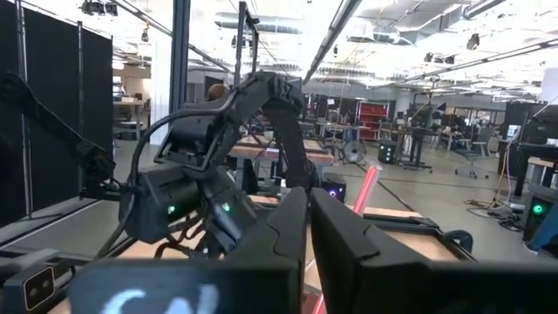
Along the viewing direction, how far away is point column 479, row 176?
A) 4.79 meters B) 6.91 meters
A

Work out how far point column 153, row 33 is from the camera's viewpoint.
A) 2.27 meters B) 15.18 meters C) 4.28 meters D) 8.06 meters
C

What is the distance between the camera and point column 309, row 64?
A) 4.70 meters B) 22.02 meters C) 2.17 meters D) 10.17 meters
A

